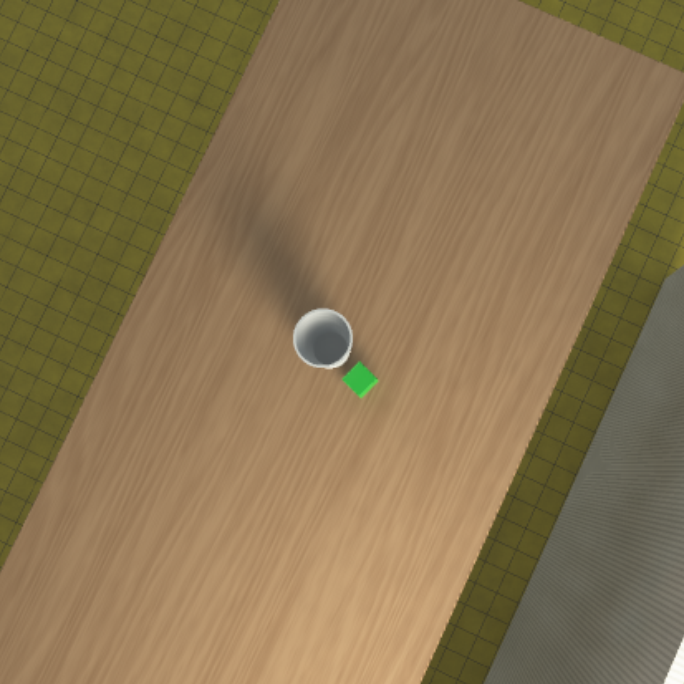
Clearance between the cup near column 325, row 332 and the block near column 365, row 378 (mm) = 14 millimeters
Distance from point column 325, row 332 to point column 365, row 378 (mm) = 88 millimeters
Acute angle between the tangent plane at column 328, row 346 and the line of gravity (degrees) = 90°
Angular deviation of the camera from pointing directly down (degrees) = 9°
